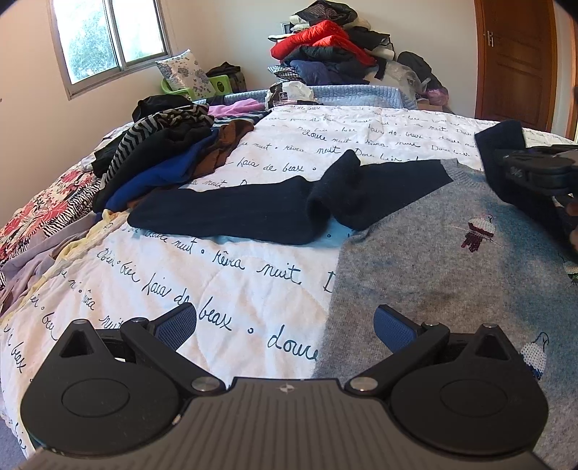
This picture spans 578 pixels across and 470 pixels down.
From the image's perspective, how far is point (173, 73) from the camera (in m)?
1.73

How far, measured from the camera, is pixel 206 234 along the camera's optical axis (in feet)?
1.04

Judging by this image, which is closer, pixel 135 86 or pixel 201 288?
pixel 201 288

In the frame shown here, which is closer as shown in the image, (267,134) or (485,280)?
(485,280)

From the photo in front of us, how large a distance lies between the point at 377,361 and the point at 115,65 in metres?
2.44

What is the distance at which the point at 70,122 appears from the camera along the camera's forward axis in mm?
1269

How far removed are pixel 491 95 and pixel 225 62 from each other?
262.7 cm

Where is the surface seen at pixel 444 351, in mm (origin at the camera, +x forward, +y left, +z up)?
(80, -58, -40)

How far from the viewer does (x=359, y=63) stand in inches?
58.52

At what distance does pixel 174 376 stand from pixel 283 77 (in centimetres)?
189.1

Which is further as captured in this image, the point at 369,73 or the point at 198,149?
the point at 369,73

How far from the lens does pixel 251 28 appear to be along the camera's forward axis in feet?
6.62

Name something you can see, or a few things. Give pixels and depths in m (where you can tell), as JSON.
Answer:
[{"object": "window", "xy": [108, 39]}, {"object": "small grey sweater", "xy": [451, 275], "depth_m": 0.213}, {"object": "red jacket", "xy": [321, 39], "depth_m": 1.371}]

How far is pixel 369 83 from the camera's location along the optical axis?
160.3 centimetres

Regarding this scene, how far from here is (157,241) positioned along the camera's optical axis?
0.32m

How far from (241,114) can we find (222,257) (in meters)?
0.75

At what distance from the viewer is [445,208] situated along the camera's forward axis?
0.28 meters

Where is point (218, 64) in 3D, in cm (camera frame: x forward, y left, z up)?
(235.9, 71.2, 189.0)
